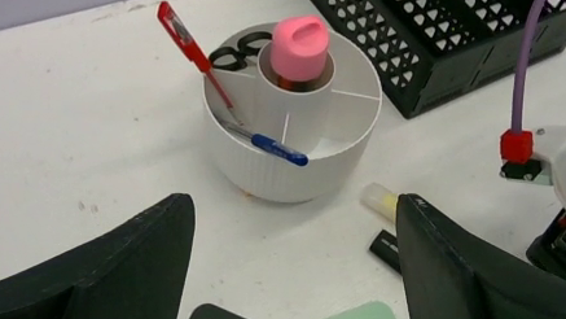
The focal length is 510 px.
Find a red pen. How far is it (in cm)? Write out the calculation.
Position in the image: (167, 17)
Endpoints: (159, 6), (234, 106)
Size in pixels = √((234 - 159)² + (106 - 6)²) = 125 px
Real size ≈ 9.4 cm
Depth = focal length · real size / size in pixels = 510 · 9.4 / 125 = 38.4 cm
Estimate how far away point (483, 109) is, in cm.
55.4
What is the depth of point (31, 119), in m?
0.469
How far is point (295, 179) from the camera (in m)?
0.399
